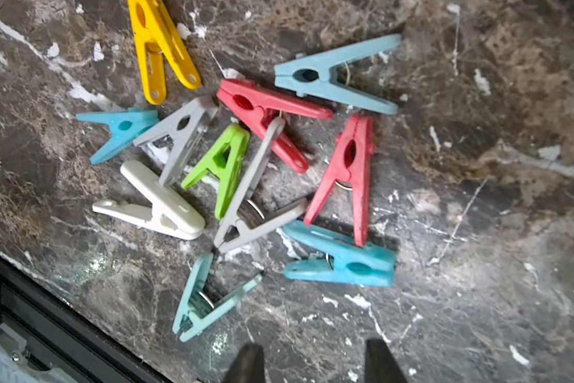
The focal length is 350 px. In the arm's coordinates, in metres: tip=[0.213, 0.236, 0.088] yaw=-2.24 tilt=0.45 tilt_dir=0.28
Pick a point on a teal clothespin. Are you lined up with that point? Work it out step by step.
Teal clothespin: at (360, 266)
Going straight down, the gripper lands at: (370, 251)
Offset right in the picture ≈ -0.005 m
Offset up in the picture ≈ -0.009 m
Picture right, in the arm's axes = (cos(yaw), sin(yaw)) = (cos(-2.24), sin(-2.24)) = (-0.620, -0.784)
Picture up, in the arm's axes = (-sin(yaw), cos(yaw)) = (0.784, -0.620)
Move = offset right × picture right + offset up × picture up = -0.005 × (-0.620, -0.784) + (-0.009) × (0.784, -0.620) = (-0.004, 0.009) m
New position = tip + move = (0.213, 0.236) + (-0.004, 0.009) = (0.209, 0.245) m
Distance to move = √((-0.004)² + 0.009²) = 0.010 m
Lined up (within 0.02 m)? 0.010 < 0.02, so yes
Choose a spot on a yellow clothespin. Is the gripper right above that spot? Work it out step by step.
Yellow clothespin: at (157, 39)
Going straight down, the gripper lands at: (370, 251)
Offset right in the picture ≈ -0.111 m
Offset up in the picture ≈ 0.090 m
Picture right, in the arm's axes = (cos(yaw), sin(yaw)) = (cos(-2.24), sin(-2.24)) = (-0.620, -0.784)
Picture up, in the arm's axes = (-sin(yaw), cos(yaw)) = (0.784, -0.620)
Move = offset right × picture right + offset up × picture up = -0.111 × (-0.620, -0.784) + 0.090 × (0.784, -0.620) = (0.139, 0.031) m
New position = tip + move = (0.213, 0.236) + (0.139, 0.031) = (0.352, 0.267) m
Distance to move = √(0.139² + 0.031²) = 0.142 m
Lined up (within 0.02 m)? 0.142 ≥ 0.02, so no
